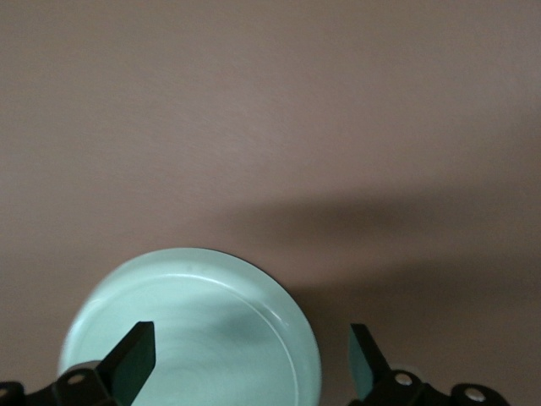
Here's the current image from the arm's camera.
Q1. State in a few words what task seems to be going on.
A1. Possibly picking up a plate

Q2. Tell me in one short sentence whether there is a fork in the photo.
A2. No, there is no fork in the photo.

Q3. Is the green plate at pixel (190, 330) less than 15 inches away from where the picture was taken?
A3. Yes

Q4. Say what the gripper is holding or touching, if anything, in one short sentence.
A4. The gripper doesn't appear to be holding anything, though its left finger overlaps the pale green plate in view.

